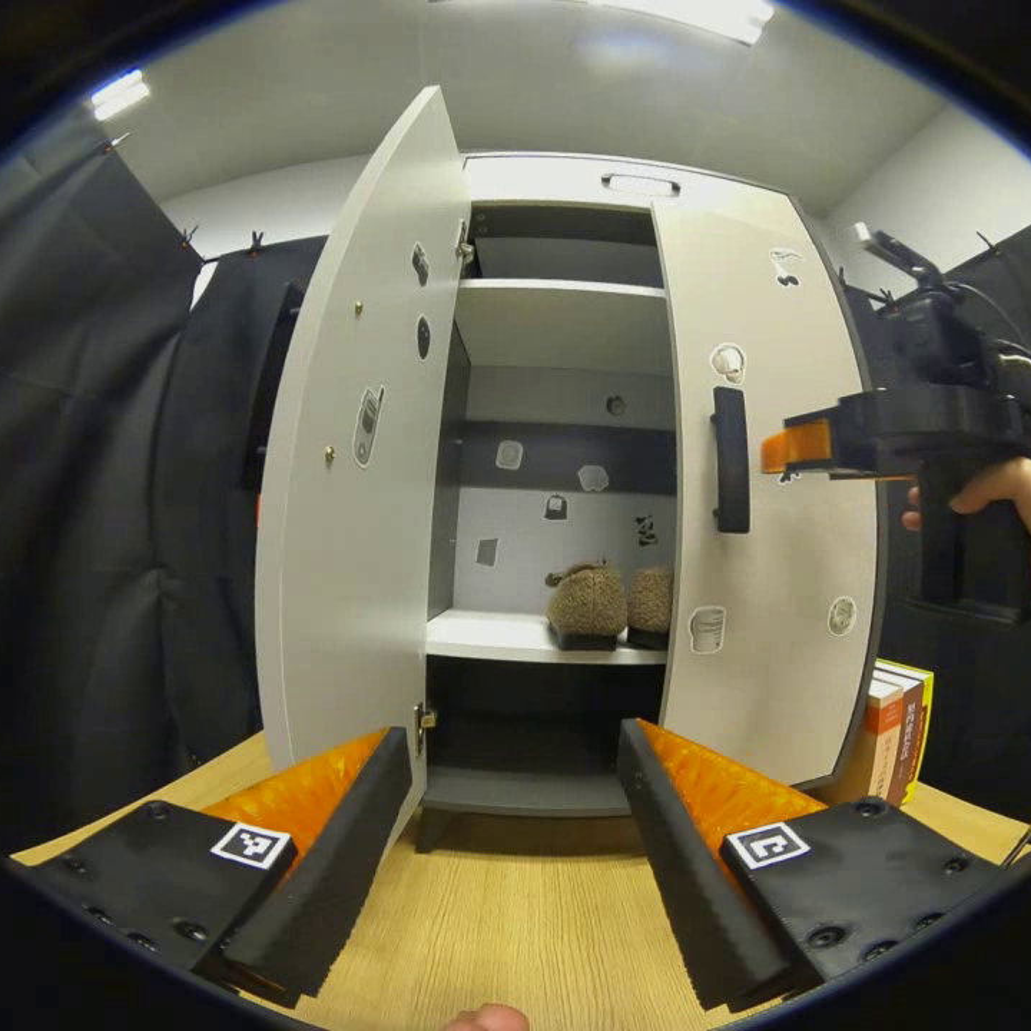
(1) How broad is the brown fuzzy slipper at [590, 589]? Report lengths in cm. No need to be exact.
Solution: 8 centimetres.
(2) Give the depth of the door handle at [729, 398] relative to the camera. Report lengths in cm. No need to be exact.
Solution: 40 centimetres.
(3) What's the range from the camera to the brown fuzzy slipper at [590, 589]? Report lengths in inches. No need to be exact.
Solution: 18 inches.
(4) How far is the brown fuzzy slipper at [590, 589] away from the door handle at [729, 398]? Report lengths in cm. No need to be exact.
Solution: 26 centimetres.
